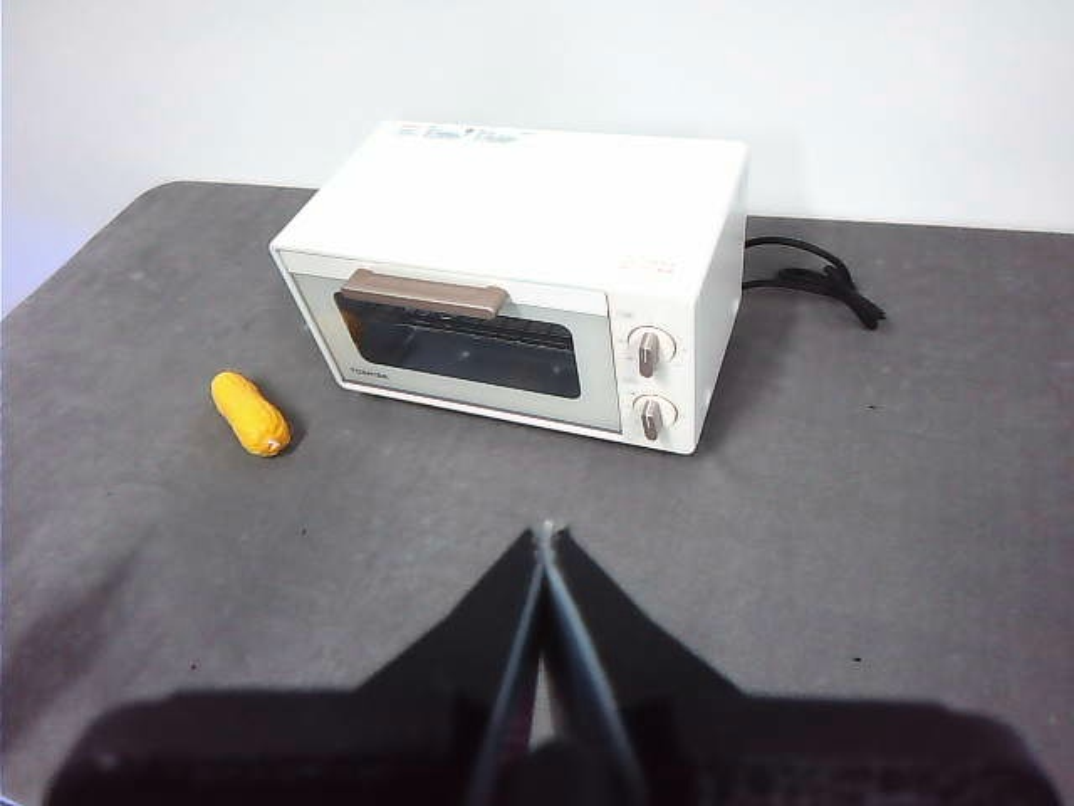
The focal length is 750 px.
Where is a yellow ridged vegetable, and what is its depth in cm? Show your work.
Location: (255, 420)
Edge pixels: (231, 429), (264, 398)
Apparent size = sqrt((264 - 231)^2 + (429 - 398)^2) = 45 px
Physical size: about 4.2 cm
Depth = focal length * physical size / apparent size = 750 * 4.2 / 45 = 70.0 cm
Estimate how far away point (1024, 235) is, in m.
0.823
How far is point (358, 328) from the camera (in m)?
0.673
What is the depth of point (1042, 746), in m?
0.490
